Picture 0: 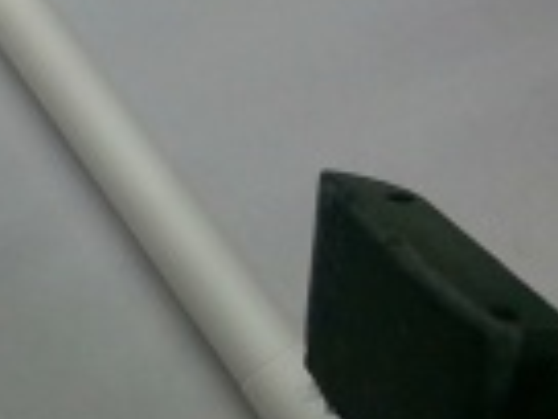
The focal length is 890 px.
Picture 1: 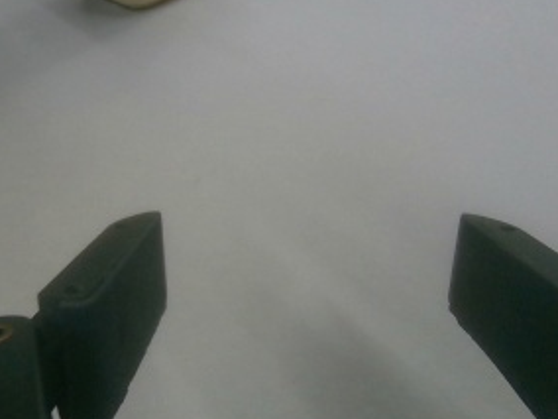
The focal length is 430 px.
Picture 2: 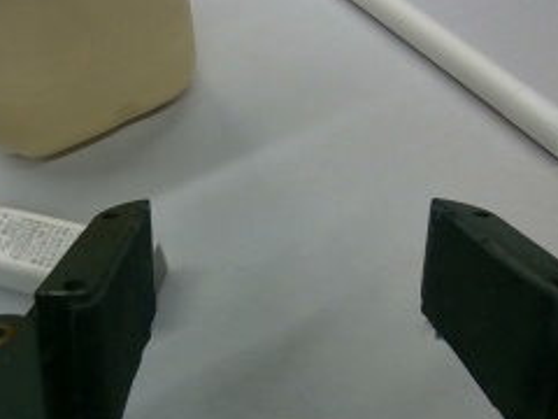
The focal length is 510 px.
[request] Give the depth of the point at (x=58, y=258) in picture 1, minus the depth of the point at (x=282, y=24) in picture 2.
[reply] -5.4cm
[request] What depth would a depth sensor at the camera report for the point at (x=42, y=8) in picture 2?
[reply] 13.1cm
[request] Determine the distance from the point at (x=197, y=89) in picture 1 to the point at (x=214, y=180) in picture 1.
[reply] 6.9cm
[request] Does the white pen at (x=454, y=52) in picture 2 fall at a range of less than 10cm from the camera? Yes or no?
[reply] no
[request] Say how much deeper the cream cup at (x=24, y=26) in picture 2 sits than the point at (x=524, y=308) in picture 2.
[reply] 5.6cm
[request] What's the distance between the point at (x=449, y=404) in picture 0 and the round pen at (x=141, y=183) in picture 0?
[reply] 8.9cm
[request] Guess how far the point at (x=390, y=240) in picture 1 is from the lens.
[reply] 16.2cm
